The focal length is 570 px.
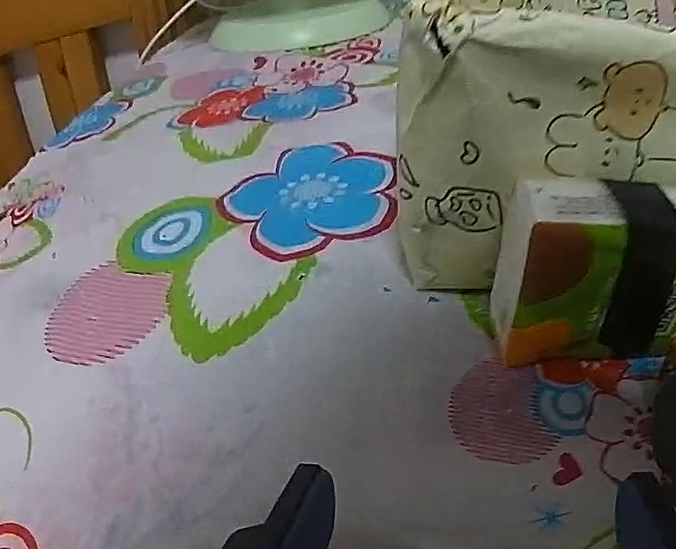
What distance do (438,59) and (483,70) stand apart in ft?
0.039

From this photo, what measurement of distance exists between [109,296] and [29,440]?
7.0 cm

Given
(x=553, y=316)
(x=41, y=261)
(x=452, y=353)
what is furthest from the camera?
(x=41, y=261)

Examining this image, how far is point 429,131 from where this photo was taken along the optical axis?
153 millimetres

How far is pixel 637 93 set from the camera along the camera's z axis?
13.3 cm

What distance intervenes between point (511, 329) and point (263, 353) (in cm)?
8.1

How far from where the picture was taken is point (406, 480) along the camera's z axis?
142 mm

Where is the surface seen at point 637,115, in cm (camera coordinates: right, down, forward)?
(8.1, -4.6, 13.8)

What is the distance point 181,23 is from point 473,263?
0.560 meters

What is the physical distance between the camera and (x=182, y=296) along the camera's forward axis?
213 mm

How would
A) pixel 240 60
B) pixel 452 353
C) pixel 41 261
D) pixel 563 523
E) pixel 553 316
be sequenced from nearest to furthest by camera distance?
pixel 563 523
pixel 553 316
pixel 452 353
pixel 41 261
pixel 240 60

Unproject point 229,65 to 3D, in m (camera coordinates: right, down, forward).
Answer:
(-0.096, -0.172, 0.445)

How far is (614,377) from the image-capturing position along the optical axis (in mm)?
158

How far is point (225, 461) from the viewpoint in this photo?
154 millimetres

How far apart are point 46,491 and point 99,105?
348 mm

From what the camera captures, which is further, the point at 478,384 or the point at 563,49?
the point at 478,384

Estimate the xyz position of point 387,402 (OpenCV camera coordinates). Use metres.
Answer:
(0.014, 0.037, 0.163)

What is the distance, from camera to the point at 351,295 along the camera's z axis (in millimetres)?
202

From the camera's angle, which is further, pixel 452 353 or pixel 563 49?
pixel 452 353

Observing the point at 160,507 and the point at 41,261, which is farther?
the point at 41,261

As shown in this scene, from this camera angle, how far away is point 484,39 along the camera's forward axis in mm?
130

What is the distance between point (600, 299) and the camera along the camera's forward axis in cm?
14.5

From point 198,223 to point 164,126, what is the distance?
0.440 ft
